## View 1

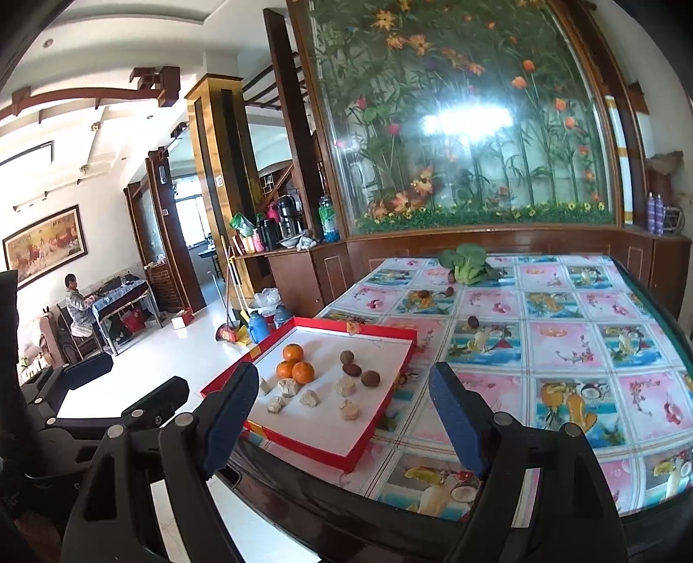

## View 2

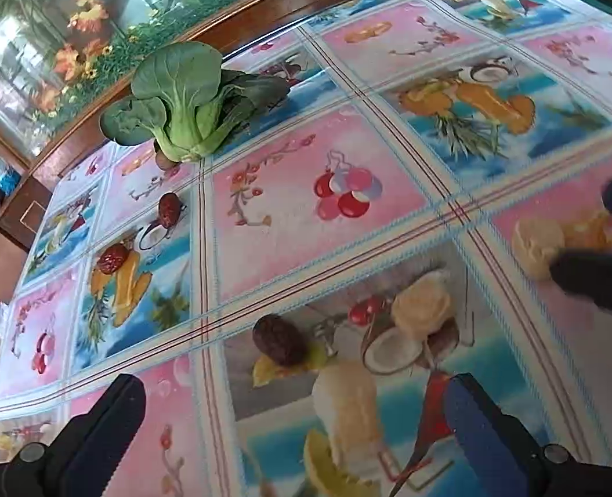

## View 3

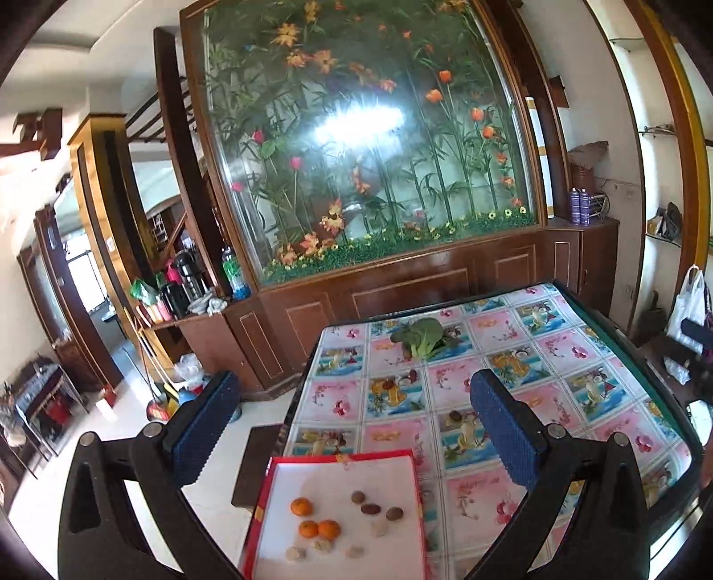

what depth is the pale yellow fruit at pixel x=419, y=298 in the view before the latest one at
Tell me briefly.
Depth: 13 cm.
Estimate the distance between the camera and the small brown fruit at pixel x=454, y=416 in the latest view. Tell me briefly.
46 cm or so.
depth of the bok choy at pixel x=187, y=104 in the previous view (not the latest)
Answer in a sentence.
It's about 27 cm away.
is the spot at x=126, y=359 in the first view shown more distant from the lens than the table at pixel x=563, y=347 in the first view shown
yes
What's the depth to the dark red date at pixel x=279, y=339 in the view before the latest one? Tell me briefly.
Roughly 15 cm from the viewpoint.
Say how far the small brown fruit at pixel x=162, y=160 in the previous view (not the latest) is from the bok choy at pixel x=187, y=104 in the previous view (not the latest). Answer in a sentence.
The distance is about 7 cm.
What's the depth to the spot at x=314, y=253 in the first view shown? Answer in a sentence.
It's roughly 175 cm from the lens.
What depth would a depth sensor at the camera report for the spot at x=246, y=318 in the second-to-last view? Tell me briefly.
Depth: 18 cm.
